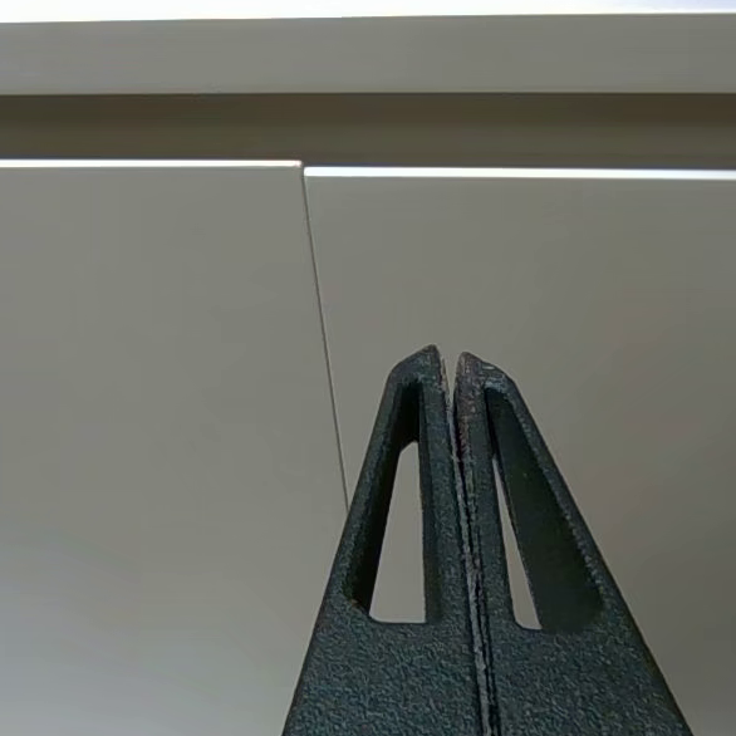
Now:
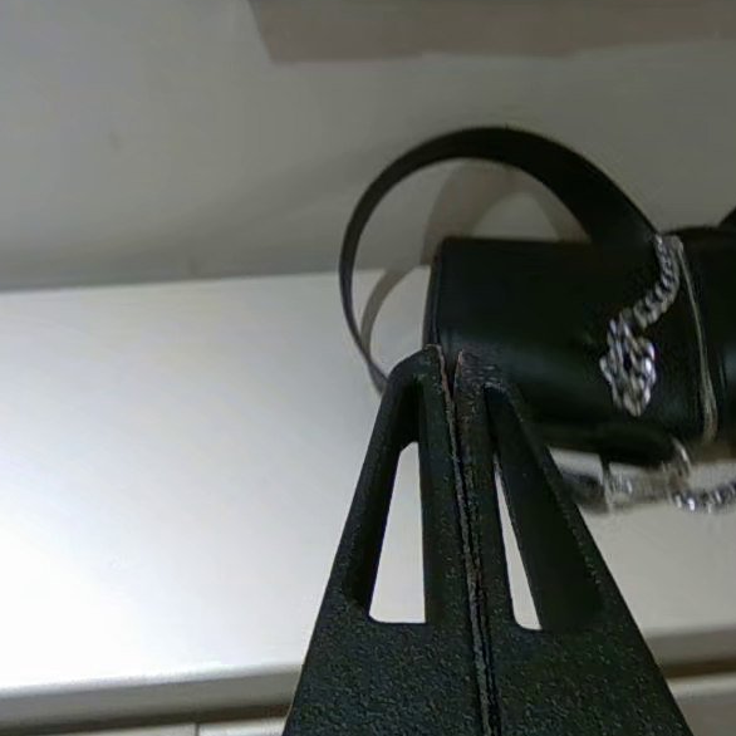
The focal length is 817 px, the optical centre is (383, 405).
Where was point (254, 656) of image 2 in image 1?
[378, 8]
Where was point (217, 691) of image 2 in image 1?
[328, 62]
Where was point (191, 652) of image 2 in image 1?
[300, 3]
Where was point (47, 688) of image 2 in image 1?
[122, 26]
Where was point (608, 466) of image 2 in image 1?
out of view
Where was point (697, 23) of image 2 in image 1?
out of view
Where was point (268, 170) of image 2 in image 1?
out of view
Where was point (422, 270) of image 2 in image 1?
out of view
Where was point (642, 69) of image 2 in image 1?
out of view
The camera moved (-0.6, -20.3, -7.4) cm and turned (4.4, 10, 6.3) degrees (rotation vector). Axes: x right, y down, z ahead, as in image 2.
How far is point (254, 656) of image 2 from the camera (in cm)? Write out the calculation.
In image 1: (378, 8)
Lens distortion: small
Corrected for the turn = (378, 8) rotated by (-4.4, -10, -6.3) degrees = (197, 86)
Parallax in y = 86 − 656 = -570 px
Pixels from centre = 86 − 405 = -319 px
Depth = (focal length × move down − pixels from centre × move ahead) ÷ parallax = (817 × (-20.3) − (-319) × (-7.4)) ÷ (-570) = (-16585.1 − 2360.6) ÷ (-570) = -18945.7 ÷ (-570) = 33.2 cm
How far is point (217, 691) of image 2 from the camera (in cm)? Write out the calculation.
In image 1: (328, 62)
Lens distortion: small
Corrected for the turn = (328, 62) rotated by (-4.4, -10, -6.3) degrees = (151, 140)
Parallax in y = 140 − 691 = -551 px
Pixels from centre = 140 − 405 = -265 px
Depth = (focal length × move down − pixels from centre × move ahead) ÷ parallax = (817 × (-20.3) − (-265) × (-7.4)) ÷ (-551) = (-16585.1 − 1961) ÷ (-551) = -18546.1 ÷ (-551) = 33.7 cm
